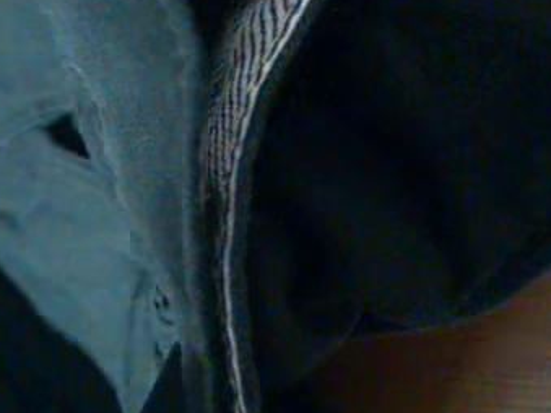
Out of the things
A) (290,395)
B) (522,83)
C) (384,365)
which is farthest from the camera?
(384,365)

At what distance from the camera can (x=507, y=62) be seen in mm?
126

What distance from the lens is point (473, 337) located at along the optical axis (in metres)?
0.166

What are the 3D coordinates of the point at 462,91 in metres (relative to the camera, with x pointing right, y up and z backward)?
(0.045, 0.028, -0.131)

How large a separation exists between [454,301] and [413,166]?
0.036 m

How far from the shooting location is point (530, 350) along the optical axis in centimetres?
16.0

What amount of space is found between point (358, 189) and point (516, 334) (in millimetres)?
68

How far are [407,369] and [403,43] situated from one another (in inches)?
4.18

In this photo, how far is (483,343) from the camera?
16.6 centimetres

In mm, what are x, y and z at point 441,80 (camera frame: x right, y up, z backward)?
(40, 31, -132)

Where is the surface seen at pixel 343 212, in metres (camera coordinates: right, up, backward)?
(0.017, -0.001, -0.134)

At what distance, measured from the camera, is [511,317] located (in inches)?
6.27

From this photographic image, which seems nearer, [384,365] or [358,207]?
[358,207]

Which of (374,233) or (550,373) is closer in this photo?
(374,233)

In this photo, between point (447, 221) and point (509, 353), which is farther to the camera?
point (509, 353)

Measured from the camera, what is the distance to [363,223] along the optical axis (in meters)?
0.135

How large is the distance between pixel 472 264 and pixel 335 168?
42mm

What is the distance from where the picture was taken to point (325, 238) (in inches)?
5.26

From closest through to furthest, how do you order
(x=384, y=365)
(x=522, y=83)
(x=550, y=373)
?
1. (x=522, y=83)
2. (x=550, y=373)
3. (x=384, y=365)

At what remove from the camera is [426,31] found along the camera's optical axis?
5.13 inches

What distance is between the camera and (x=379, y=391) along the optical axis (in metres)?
0.187
